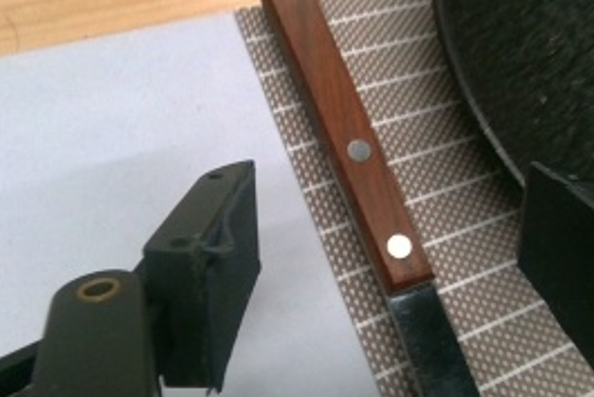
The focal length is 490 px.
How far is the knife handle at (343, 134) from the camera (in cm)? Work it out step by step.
Real size ~ 1.4 cm
Edge pixels: (321, 144), (368, 124)
Size in pixels = sqrt((368 - 321)**2 + (144 - 124)**2) = 51 px
Distance from the camera = focal length * real size / size in pixels = 490 * 1.4 / 51 = 13.5 cm
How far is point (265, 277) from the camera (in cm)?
12.4
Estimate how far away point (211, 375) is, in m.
0.072
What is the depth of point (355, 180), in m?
0.125
